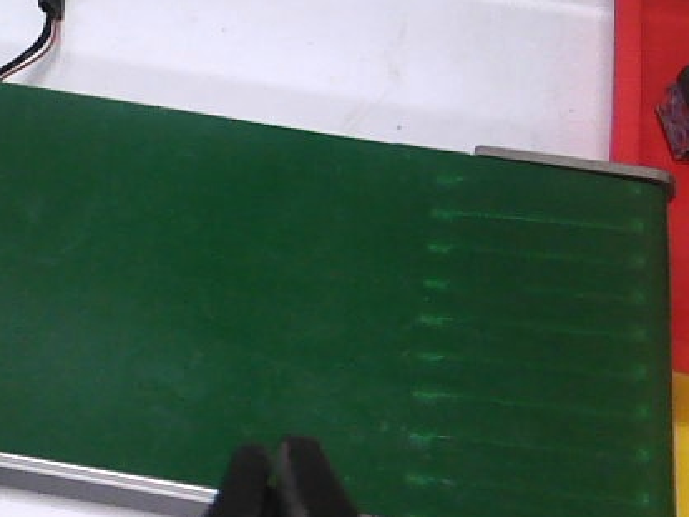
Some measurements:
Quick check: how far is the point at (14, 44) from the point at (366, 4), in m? About 0.190 meters.
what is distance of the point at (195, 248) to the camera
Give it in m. About 0.304 meters.
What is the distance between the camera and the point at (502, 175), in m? About 0.330 meters.
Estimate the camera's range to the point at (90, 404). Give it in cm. About 27.4 centimeters.
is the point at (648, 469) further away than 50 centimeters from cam Nope.
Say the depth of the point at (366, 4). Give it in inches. About 17.9 inches.
